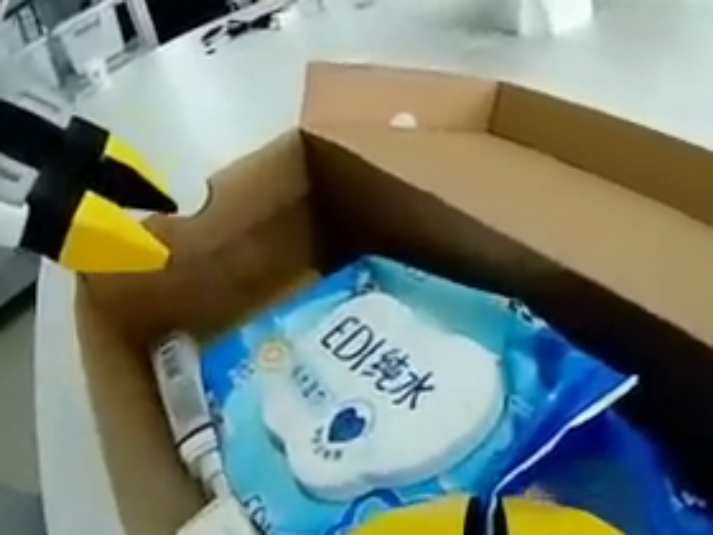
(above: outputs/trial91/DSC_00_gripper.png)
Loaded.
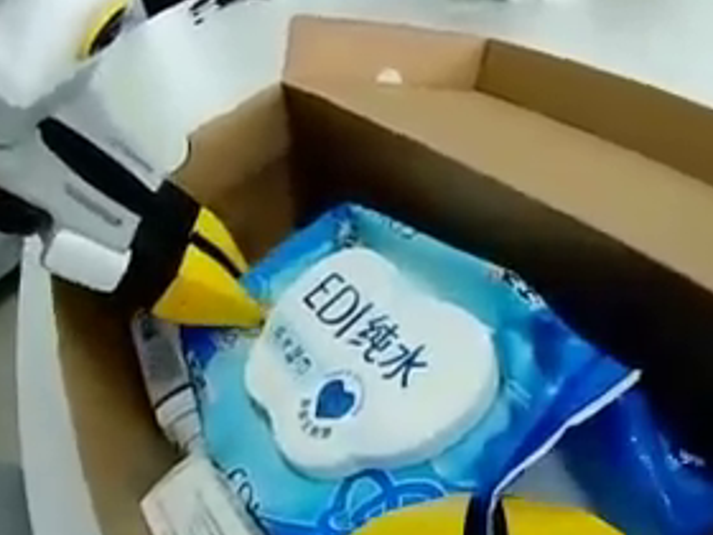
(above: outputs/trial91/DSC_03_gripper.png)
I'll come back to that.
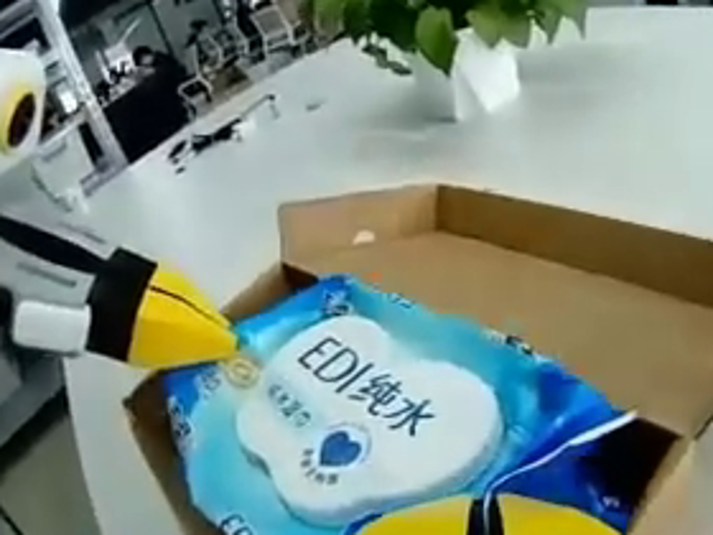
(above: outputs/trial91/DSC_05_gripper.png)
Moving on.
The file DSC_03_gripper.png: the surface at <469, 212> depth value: 0.186 metres
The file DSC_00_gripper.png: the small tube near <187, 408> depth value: 0.244 metres
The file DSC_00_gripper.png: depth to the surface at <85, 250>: 0.202 metres
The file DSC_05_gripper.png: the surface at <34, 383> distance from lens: 2.204 metres
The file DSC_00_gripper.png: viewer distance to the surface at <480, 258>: 0.195 metres
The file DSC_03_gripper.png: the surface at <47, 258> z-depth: 0.169 metres
